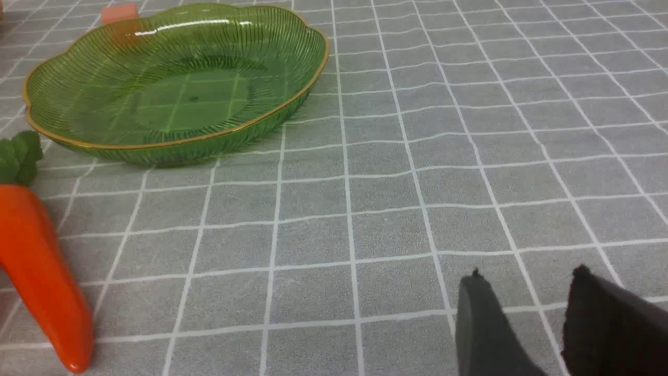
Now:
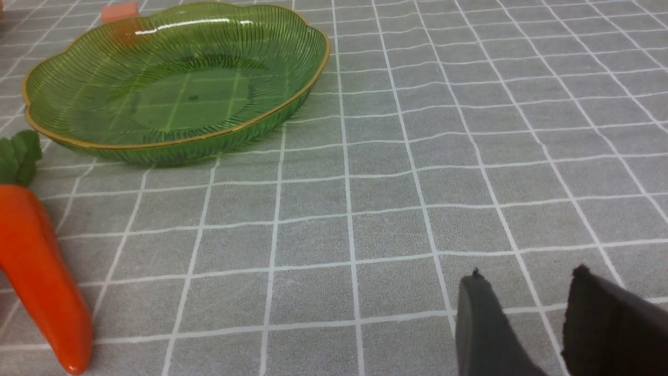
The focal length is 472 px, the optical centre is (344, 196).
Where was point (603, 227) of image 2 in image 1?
[601, 227]
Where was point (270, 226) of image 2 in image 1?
[270, 226]
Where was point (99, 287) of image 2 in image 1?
[100, 286]
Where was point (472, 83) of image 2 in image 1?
[471, 83]
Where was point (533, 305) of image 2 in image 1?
[532, 304]
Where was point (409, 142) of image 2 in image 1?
[408, 142]
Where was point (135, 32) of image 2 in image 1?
[135, 33]
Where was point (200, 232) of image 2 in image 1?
[201, 231]
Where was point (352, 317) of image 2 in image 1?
[351, 316]
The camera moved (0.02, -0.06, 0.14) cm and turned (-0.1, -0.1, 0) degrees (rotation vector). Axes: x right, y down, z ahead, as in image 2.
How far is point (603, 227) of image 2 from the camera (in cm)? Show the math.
Match in image 1: (601, 227)
Lens distortion: small
Corrected for the turn = (601, 227) rotated by (0.1, 0.1, 0) degrees = (602, 226)
Disparity in x = 602 - 603 = -1 px, too small to triangulate
Depth by eye: about 28.4 cm
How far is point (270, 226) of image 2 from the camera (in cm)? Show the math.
Match in image 1: (270, 226)
Lens distortion: small
Corrected for the turn = (270, 226) rotated by (0.1, 0.1, 0) degrees = (271, 225)
Disparity in x = 271 - 270 = 1 px, too small to triangulate
Depth by eye: about 30.6 cm
